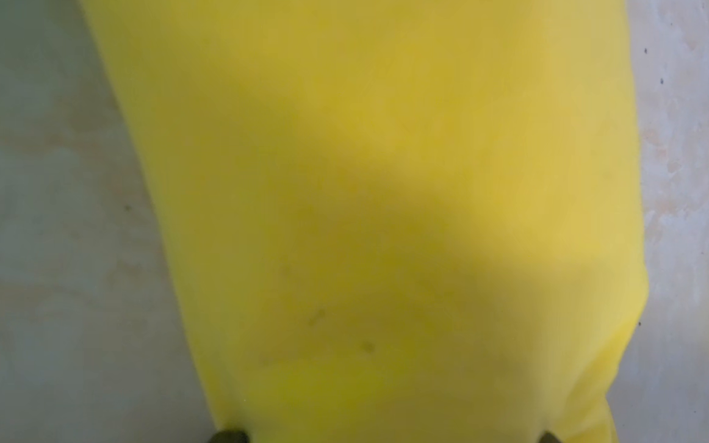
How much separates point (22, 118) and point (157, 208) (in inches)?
1.03

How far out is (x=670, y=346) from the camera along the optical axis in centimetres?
24.5

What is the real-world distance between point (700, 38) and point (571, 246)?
0.813 feet

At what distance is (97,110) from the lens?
77 mm

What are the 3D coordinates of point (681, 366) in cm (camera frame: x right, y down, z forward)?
(20.4, 8.4, 25.7)

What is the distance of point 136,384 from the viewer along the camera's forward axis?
0.287 feet

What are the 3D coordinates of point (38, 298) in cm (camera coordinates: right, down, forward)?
(-5.8, 1.3, 7.6)

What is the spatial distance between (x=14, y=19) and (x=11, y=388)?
61mm

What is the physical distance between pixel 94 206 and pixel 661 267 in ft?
0.88

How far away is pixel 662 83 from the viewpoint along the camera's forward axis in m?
0.21

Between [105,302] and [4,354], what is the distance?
1.7cm

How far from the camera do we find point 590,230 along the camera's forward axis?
0.298 ft

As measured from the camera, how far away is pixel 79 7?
0.07 metres

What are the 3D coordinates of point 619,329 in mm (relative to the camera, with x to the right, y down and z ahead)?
(68, 25, 105)

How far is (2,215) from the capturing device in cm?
7.2

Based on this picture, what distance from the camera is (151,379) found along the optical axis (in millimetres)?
89

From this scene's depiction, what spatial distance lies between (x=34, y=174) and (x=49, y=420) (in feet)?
0.14

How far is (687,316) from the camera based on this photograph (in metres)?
0.26
